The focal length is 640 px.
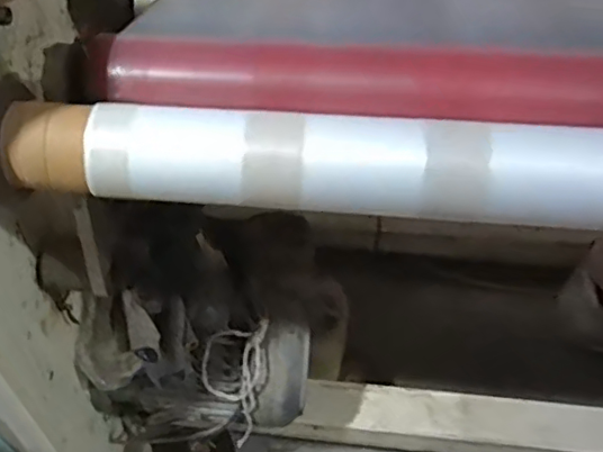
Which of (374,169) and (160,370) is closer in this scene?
(374,169)

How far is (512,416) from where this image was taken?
4.535ft

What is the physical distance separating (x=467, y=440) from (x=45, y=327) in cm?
89.5

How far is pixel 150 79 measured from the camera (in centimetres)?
59.5

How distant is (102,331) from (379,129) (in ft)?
2.025

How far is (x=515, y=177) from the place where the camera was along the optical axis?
55.5 cm

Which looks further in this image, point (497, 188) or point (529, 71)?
point (529, 71)

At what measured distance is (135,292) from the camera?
0.994 meters

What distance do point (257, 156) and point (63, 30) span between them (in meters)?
0.458

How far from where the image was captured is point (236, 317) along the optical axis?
1075mm

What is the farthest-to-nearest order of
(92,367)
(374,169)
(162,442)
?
(162,442) → (92,367) → (374,169)

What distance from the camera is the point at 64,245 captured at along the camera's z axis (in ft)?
2.797

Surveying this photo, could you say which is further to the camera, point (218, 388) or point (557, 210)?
point (218, 388)

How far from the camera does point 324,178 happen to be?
0.549 metres

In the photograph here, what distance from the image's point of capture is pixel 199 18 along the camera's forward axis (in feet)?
2.443

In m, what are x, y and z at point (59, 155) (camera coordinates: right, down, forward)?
(-0.216, -0.063, 0.549)

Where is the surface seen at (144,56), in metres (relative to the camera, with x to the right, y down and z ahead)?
(-0.149, -0.160, 0.594)

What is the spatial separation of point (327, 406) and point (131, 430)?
1.402 feet

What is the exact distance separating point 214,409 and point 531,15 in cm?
82.2

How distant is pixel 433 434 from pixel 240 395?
48.0cm

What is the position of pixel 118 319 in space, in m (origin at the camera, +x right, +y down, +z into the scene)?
(-0.287, 0.147, 0.977)

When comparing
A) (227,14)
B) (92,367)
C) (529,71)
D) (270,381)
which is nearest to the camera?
(529,71)

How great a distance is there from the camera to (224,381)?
3.566ft
